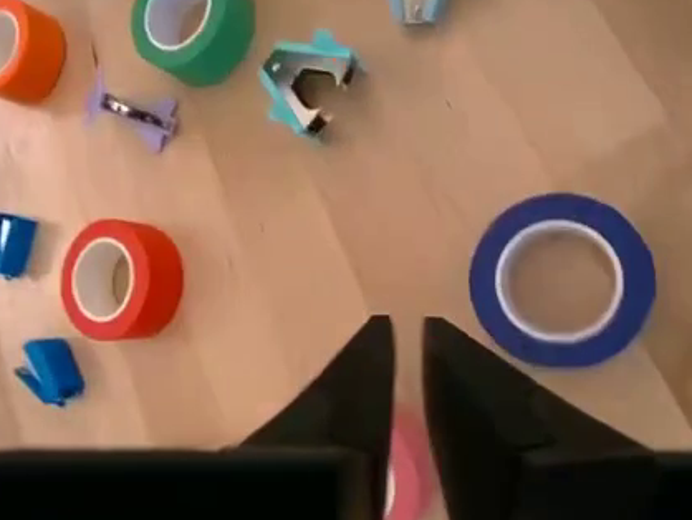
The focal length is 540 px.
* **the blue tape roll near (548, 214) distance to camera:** 20 centimeters.
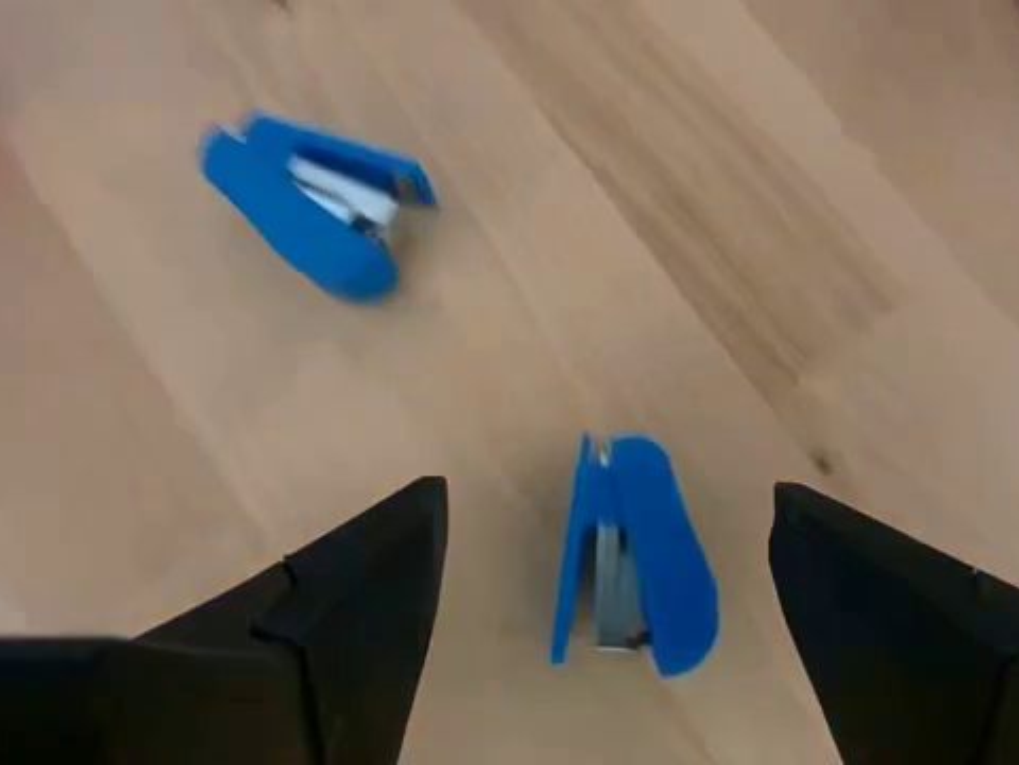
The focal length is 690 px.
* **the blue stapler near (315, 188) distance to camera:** 12 centimeters.
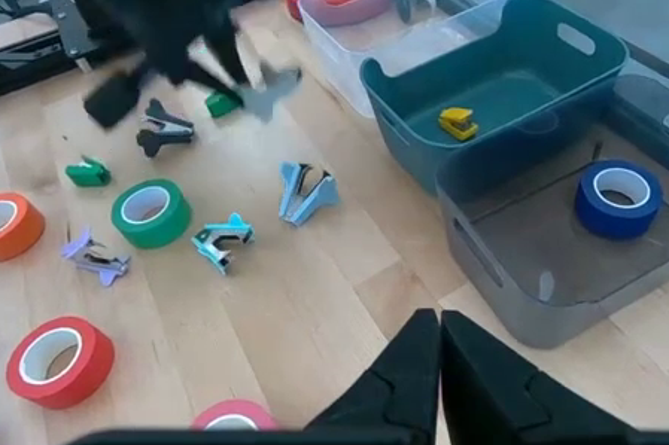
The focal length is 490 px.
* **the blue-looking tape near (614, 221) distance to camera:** 37 centimeters.
